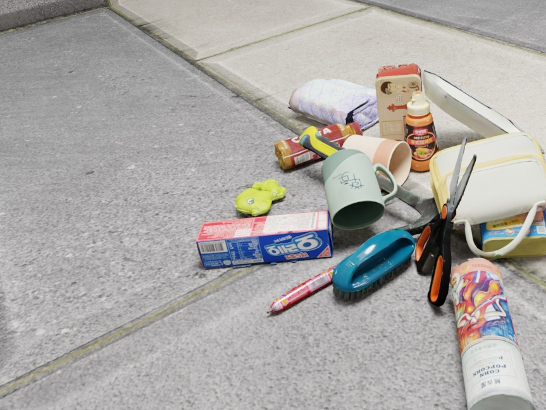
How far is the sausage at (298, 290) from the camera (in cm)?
83.2
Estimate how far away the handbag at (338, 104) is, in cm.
128.7
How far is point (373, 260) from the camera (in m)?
0.80
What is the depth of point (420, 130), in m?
1.02
